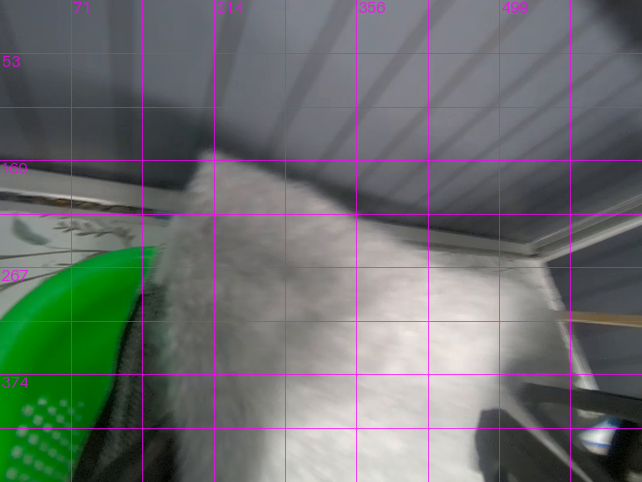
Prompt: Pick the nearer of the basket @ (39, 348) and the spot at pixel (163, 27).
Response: the basket @ (39, 348)

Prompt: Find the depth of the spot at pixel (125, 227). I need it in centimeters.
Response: 25.6cm

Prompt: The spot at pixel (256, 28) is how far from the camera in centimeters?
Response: 19.1cm

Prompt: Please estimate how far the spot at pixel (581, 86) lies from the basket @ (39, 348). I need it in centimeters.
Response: 42.0cm

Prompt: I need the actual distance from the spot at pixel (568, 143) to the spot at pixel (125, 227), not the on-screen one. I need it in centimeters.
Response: 46.7cm

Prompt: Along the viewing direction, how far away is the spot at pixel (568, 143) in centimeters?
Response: 34.7cm

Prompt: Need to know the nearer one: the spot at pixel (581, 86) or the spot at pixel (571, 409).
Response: the spot at pixel (571, 409)

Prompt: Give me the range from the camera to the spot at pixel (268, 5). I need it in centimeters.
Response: 18.1cm

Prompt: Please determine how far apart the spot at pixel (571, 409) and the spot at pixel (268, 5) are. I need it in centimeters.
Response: 29.6cm

